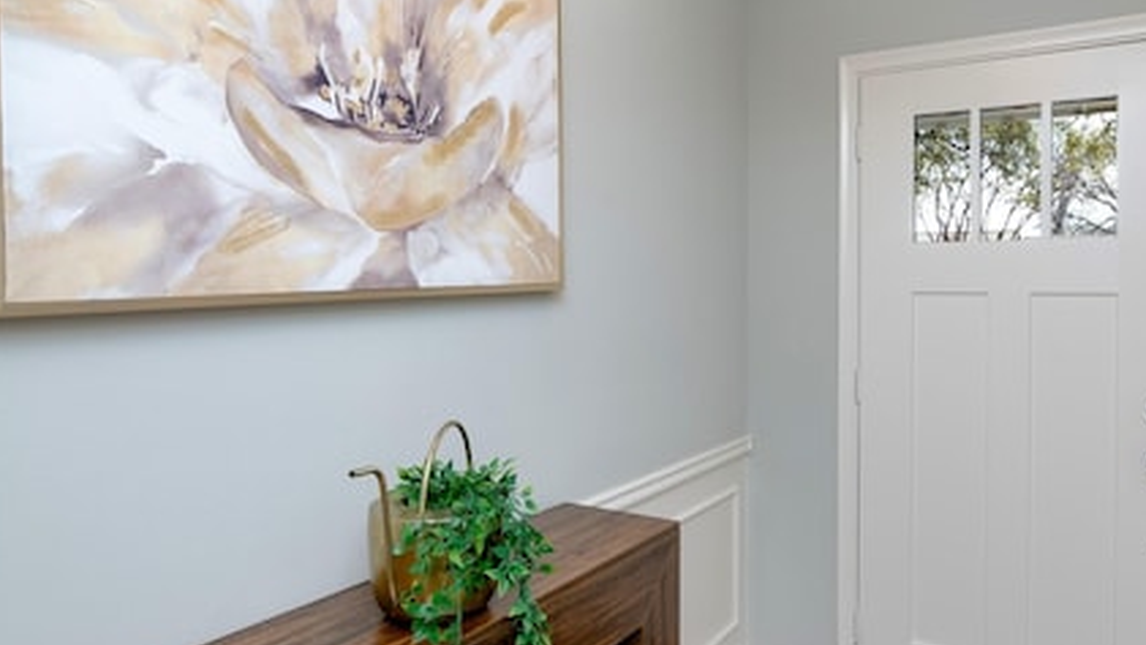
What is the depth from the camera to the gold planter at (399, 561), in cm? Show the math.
Edges: (378, 480), (491, 599)
Physical span across the line of sight ~ 24.8 cm
Apparent span = sqrt((491 - 378)**2 + (599 - 480)**2) = 164 px
Focal length ~ 790 px
Distance from the camera = focal length * physical span / apparent span = 790 * 24.8 / 164 = 119.5 cm
